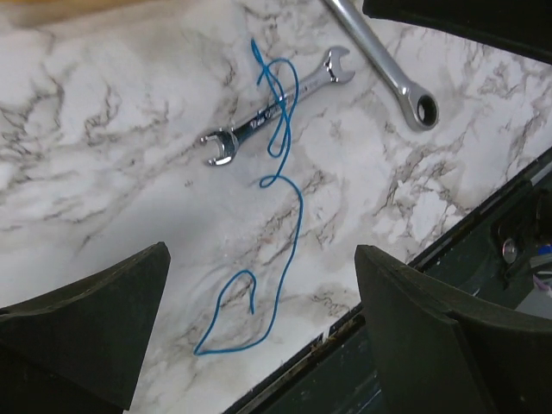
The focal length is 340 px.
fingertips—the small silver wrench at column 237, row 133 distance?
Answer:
0.106 m
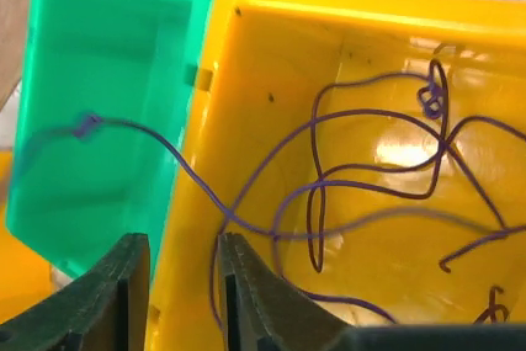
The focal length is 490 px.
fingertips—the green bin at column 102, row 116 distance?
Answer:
0.148 m
